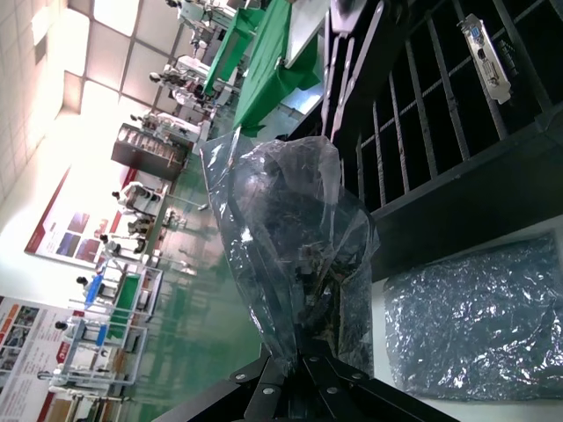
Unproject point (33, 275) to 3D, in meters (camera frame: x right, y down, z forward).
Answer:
(-4.463, 1.205, 6.209)

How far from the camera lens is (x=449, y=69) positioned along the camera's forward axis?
1.403 feet

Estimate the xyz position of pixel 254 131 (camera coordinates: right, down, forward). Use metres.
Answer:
(-0.146, -0.464, 2.055)

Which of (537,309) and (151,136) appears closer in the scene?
(537,309)

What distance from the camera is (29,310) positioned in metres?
5.951

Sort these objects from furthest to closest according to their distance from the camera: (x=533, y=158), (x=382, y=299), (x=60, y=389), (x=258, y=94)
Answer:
1. (x=60, y=389)
2. (x=258, y=94)
3. (x=382, y=299)
4. (x=533, y=158)

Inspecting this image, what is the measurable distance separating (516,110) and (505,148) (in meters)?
0.058

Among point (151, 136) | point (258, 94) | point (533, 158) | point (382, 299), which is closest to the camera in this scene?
point (533, 158)

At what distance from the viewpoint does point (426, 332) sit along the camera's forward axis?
0.452 meters

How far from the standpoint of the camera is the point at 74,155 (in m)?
7.080

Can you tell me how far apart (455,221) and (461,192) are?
0.190 feet

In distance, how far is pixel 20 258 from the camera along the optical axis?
20.369 ft

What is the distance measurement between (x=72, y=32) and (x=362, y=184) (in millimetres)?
7491

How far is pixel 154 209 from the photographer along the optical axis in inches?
180.47

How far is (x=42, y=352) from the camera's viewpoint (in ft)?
19.055

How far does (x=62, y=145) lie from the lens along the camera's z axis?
7.028 meters

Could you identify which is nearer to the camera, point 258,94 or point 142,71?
point 258,94

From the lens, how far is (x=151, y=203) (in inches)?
179.92

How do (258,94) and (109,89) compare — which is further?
(109,89)

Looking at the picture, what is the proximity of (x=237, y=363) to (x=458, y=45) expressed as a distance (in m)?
2.684

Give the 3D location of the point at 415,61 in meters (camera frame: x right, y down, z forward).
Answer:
(0.196, -0.211, 0.491)

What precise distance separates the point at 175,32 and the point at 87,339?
5470 millimetres

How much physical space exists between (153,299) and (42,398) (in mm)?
2290
